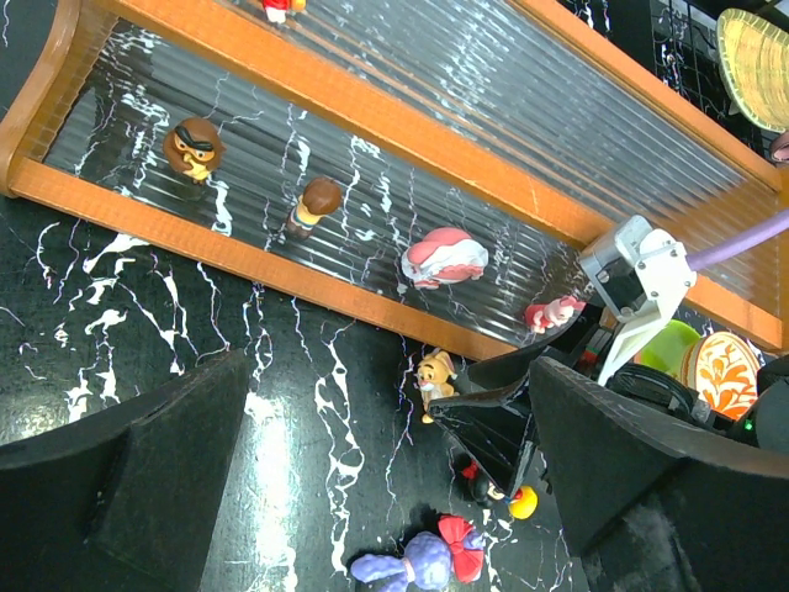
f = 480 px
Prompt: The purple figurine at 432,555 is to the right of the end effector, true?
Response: yes

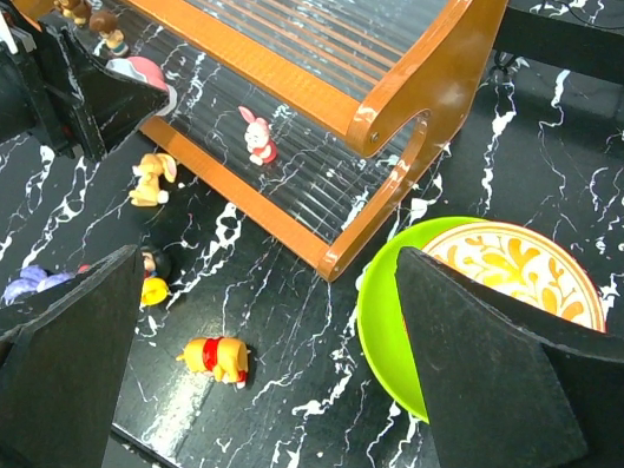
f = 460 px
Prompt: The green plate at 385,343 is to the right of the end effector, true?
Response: yes

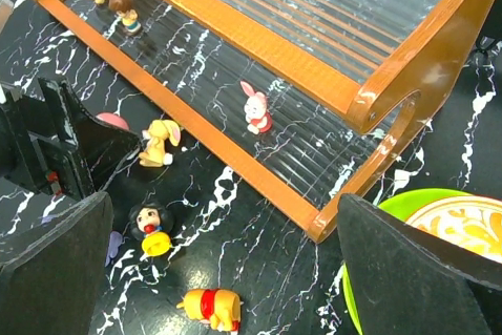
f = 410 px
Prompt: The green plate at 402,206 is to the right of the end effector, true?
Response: yes

